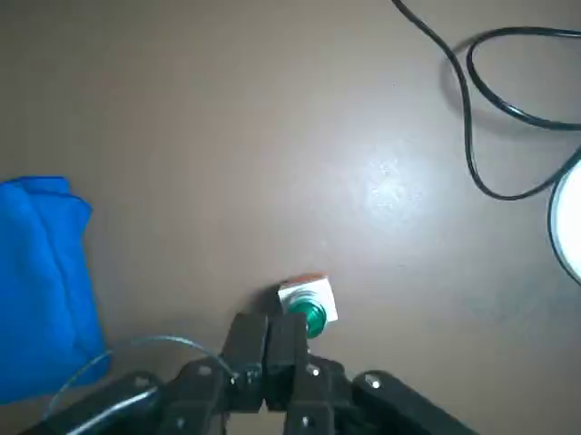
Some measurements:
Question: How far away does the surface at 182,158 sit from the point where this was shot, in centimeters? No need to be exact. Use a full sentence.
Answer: The distance from the camera to the surface at 182,158 is 29 cm.

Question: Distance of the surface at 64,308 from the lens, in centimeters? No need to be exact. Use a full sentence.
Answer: The surface at 64,308 sits 28 cm from the camera.

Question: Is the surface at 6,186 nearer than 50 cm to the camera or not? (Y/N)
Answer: Y

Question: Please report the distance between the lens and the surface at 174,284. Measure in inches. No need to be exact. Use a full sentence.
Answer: The distance from the camera to the surface at 174,284 is 12 in.

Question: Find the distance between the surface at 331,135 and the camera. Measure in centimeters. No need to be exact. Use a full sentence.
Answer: The surface at 331,135 appears at a camera distance of 29 cm.

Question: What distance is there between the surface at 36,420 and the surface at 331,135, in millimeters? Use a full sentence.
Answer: The surface at 36,420 and the surface at 331,135 are 362 mm apart.

